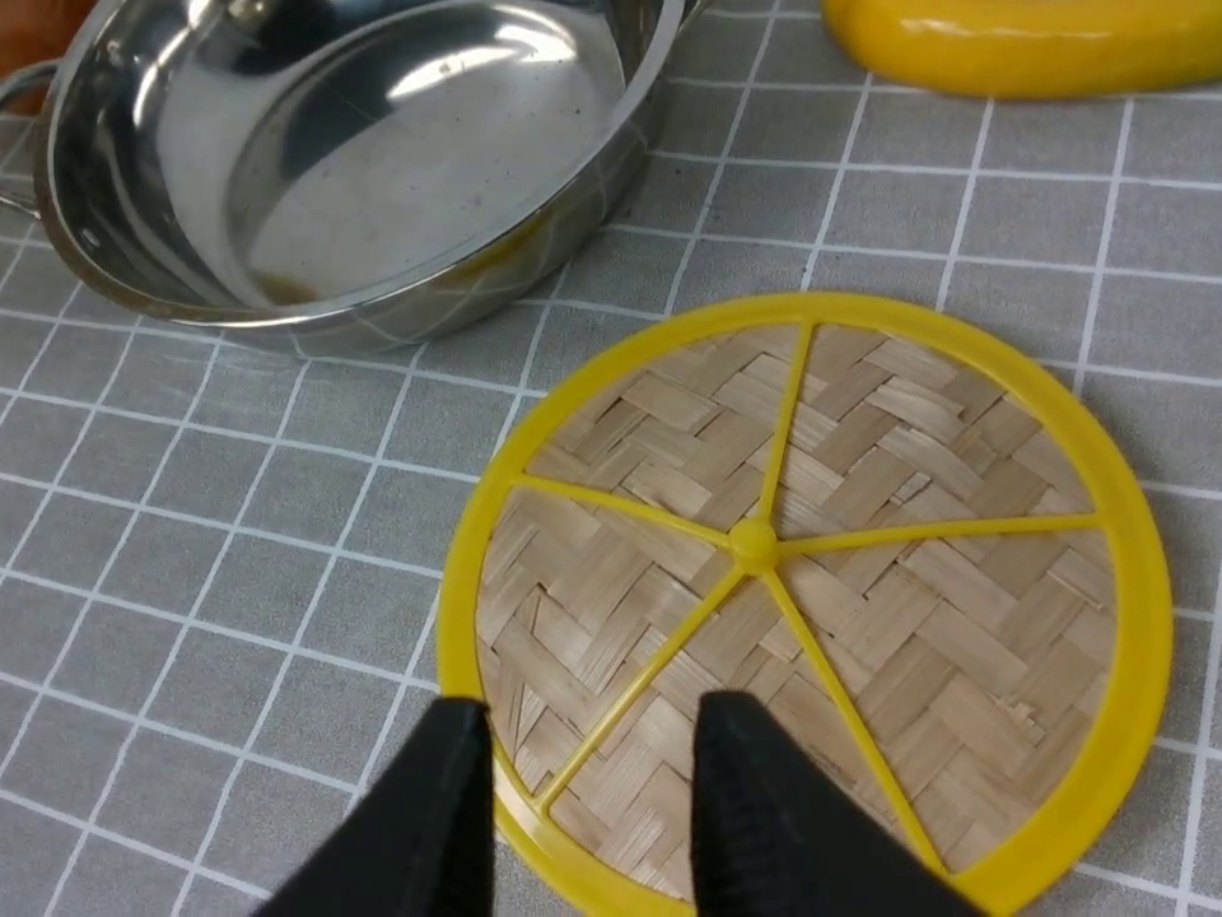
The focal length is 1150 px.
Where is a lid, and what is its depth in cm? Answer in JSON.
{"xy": [810, 513], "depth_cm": 35.6}
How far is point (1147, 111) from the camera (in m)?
0.421
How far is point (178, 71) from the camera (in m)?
0.554
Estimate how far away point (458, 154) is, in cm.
52.2
